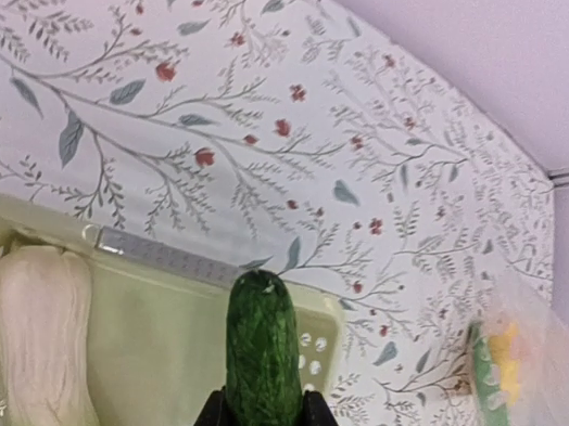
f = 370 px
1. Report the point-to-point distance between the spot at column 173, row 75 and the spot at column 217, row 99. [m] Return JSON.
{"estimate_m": 0.040}
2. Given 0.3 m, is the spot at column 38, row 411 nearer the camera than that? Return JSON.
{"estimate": true}
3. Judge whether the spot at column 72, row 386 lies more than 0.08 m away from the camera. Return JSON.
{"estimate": true}
